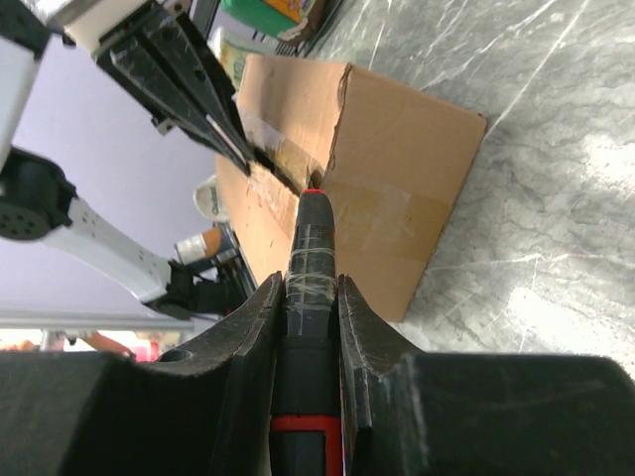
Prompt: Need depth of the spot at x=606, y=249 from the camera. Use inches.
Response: 7 in

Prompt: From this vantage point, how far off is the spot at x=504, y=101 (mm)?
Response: 241 mm

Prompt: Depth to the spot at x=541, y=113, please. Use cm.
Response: 22 cm

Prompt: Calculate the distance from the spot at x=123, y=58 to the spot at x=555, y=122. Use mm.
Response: 270 mm

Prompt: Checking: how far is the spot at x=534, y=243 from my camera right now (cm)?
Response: 21 cm

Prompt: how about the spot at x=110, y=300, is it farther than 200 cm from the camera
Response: no

